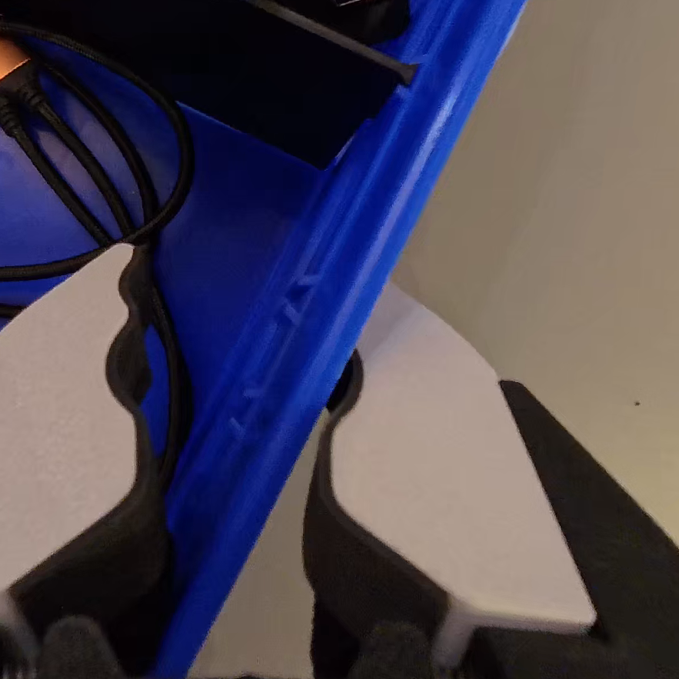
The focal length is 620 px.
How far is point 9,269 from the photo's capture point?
158mm

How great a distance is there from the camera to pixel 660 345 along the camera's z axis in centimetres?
20.5

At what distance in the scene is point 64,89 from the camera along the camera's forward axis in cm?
17.0

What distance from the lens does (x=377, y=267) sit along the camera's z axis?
93mm

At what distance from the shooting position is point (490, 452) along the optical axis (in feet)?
0.279

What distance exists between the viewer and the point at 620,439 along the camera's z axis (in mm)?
203

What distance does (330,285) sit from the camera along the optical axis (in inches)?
4.01

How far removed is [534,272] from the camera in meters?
0.200

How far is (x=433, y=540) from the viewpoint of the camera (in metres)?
0.073
